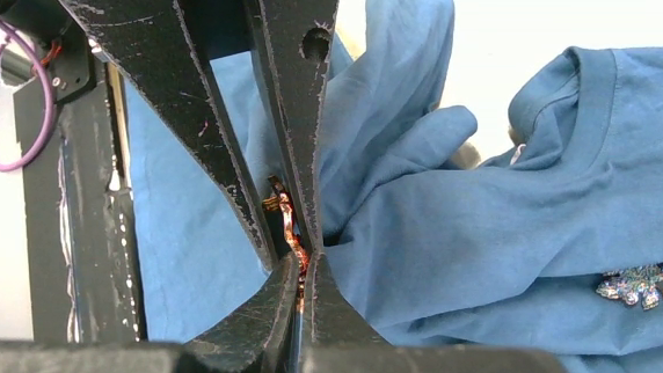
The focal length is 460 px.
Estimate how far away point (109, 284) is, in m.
0.399
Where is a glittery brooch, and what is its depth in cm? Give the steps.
Position in the image: (636, 286)
Edge pixels: (597, 287), (661, 287)
Span in pixels = 661 - 597 = 64 px
True span ~ 3.2 cm
Depth = focal length * true span / span in pixels = 460 * 3.2 / 64 = 23.0 cm
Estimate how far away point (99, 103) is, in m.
0.453
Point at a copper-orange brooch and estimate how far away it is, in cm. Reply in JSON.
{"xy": [278, 204], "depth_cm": 14.8}
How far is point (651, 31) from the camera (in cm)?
28.6
